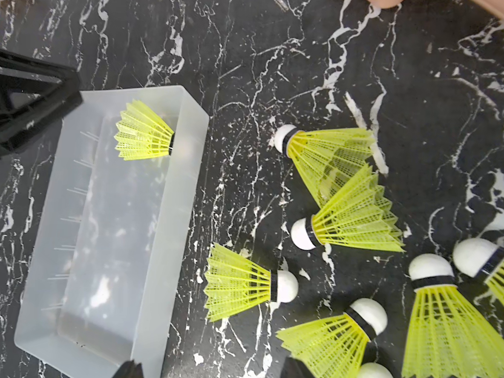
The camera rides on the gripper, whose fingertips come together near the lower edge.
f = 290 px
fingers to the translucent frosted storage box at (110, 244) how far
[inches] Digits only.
11.8
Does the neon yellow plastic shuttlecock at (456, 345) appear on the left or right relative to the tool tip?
right
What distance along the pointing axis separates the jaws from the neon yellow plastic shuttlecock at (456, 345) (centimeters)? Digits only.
6.1
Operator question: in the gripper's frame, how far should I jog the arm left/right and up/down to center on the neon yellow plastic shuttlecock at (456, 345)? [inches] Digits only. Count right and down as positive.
[5.8, 2.3]
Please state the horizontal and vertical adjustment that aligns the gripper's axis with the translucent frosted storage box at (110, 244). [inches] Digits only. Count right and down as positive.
[-5.3, 4.3]
